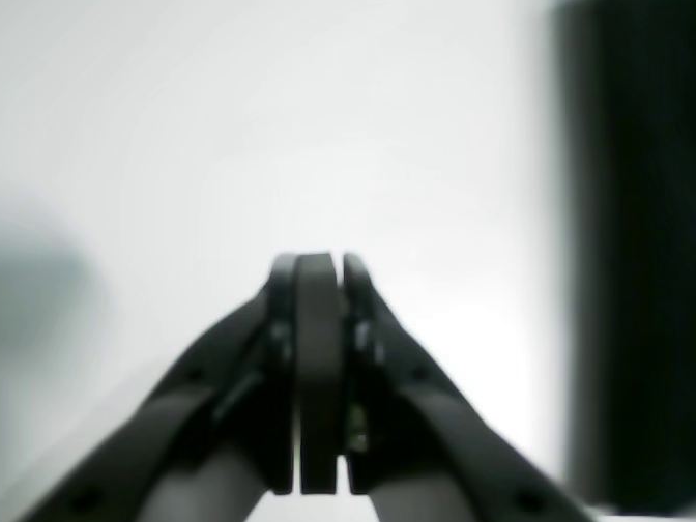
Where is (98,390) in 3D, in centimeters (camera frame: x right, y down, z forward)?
(-7.8, 4.1, 17.0)

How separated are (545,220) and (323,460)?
0.156 metres

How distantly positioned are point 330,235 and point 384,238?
0.065 ft

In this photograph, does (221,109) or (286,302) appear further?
(221,109)

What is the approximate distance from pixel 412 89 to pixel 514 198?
0.056 meters

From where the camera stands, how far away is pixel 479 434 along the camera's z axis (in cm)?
7.3

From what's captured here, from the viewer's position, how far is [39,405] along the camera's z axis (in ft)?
0.540

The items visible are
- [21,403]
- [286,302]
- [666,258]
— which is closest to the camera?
[286,302]

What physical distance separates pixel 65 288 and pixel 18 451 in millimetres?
51

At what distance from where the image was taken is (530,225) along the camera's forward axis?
0.719ft

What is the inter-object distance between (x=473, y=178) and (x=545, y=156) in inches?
1.25

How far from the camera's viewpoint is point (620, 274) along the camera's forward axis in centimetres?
22.6

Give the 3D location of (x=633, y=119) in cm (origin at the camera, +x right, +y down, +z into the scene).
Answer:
(11.1, -5.5, 23.2)

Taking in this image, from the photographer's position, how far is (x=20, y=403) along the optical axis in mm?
163

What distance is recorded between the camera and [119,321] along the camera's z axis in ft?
0.572

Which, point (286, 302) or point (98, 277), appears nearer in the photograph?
point (286, 302)

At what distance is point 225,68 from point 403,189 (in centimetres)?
7.4

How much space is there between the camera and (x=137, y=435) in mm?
70

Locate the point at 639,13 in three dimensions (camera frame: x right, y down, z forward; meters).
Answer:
(0.116, -0.098, 0.238)

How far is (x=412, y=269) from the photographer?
20.5cm

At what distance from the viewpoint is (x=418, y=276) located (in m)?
0.205

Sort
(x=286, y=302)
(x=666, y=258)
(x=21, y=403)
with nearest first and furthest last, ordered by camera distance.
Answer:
(x=286, y=302) < (x=21, y=403) < (x=666, y=258)
